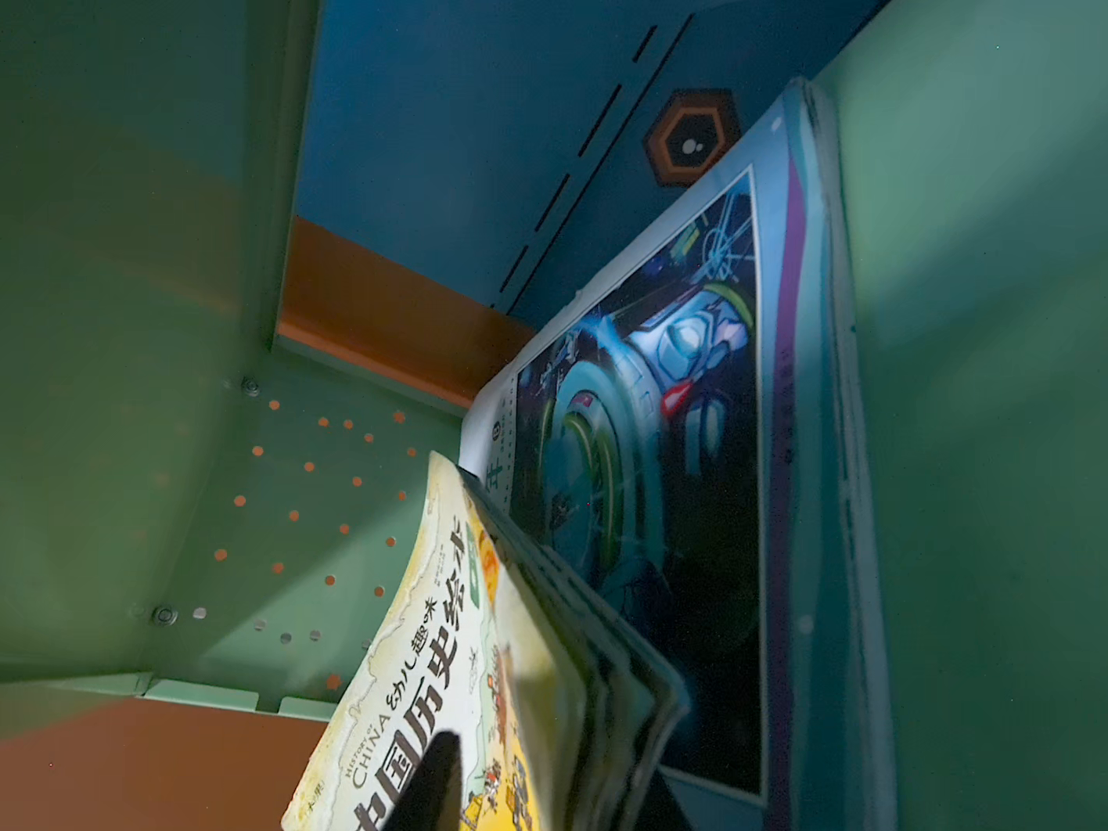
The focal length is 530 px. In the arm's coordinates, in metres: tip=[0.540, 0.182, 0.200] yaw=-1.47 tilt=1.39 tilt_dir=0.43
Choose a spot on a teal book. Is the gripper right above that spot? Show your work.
Teal book: pixel (652, 487)
Going straight down, the gripper lands at: (725, 785)
Gap right in the image ≈ -0.003 m
Gap up in the image ≈ 0.078 m
Image right, in the arm's axes = (cos(yaw), sin(yaw)) = (cos(-1.47), sin(-1.47)) = (0.101, -0.995)
Image up, in the arm's axes = (-sin(yaw), cos(yaw)) = (0.995, 0.101)
Move = gap right × image right + gap up × image up = -0.003 × (0.101, -0.995) + 0.078 × (0.995, 0.101) = (0.077, 0.011) m
New position = tip + move = (0.540, 0.182) + (0.077, 0.011) = (0.617, 0.193) m
Length of the move = √(0.077² + 0.011²) = 0.078 m
Lined up (within 0.02 m)? 0.078 ≥ 0.02, so no
